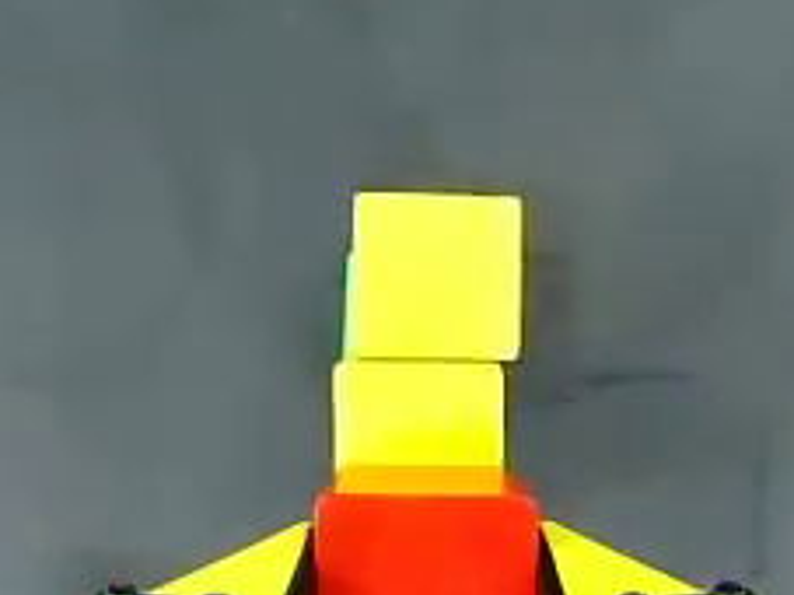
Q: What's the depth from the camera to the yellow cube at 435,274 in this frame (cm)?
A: 13.0 centimeters
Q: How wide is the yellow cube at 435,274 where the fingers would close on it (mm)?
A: 31 millimeters
